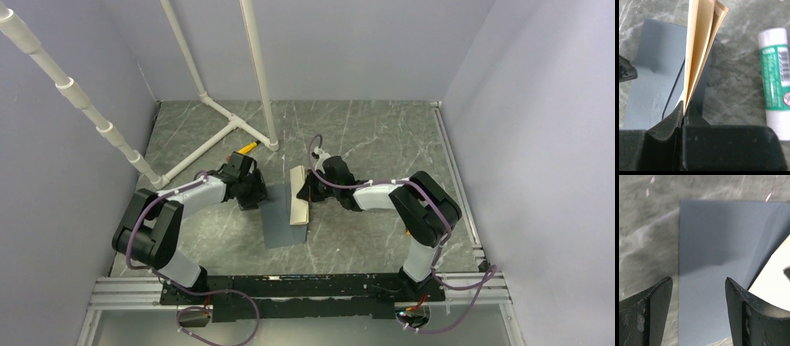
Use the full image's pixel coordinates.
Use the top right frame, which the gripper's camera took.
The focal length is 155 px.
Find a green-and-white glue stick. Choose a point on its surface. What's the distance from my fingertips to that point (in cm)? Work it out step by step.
Where the fingertips would meet: at (686, 104), depth ≈ 14.9 cm
Green-and-white glue stick: at (777, 81), depth ≈ 11.1 cm
Ahead = object depth - fingertip depth = 11.1 - 14.9 = -3.8 cm
Right of the fingertips ≈ 6.7 cm
Down from the fingertips ≈ -2.1 cm
Straight-line distance = sqrt(ahead^2 + right^2 + down^2) = sqrt((-3.8)^2 + 6.7^2 + (-2.1)^2) = 8.0 cm
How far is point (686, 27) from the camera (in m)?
0.176
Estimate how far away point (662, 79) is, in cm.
20.4
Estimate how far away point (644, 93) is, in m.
0.227
